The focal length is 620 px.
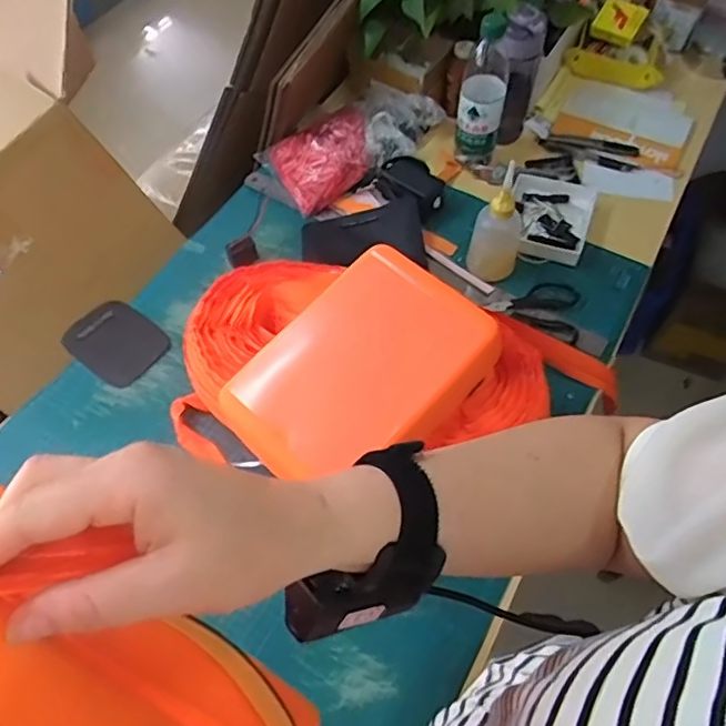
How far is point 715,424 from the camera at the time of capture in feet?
0.996

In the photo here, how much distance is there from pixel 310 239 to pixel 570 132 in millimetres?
472

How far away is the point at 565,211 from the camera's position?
934 mm

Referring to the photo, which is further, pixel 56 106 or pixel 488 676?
pixel 56 106

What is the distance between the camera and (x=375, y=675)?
59.6 cm

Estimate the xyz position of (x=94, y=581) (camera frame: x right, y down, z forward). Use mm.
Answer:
(-93, 75, 215)

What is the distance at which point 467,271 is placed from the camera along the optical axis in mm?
882

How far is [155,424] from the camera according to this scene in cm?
77.7

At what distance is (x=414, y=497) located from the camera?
28.5 centimetres

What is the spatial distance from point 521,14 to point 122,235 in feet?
2.133

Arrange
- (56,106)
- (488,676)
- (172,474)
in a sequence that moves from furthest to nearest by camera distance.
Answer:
(56,106)
(488,676)
(172,474)

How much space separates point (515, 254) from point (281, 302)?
345mm

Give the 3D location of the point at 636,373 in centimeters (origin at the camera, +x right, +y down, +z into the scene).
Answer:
(72.4, 2.8, 164.5)

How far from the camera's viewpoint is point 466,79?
90.7 cm

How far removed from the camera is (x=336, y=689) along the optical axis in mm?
592

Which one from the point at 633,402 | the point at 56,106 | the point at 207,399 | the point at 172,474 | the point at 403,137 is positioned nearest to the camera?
the point at 172,474

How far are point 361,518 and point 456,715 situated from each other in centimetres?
28.6

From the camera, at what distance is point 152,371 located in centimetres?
80.6

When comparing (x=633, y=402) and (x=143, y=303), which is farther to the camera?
(x=633, y=402)

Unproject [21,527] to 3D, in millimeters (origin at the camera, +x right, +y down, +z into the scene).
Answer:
(-115, 55, 209)

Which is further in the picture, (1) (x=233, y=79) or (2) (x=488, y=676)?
(1) (x=233, y=79)

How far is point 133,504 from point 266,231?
0.742 meters

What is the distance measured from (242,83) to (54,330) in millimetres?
529
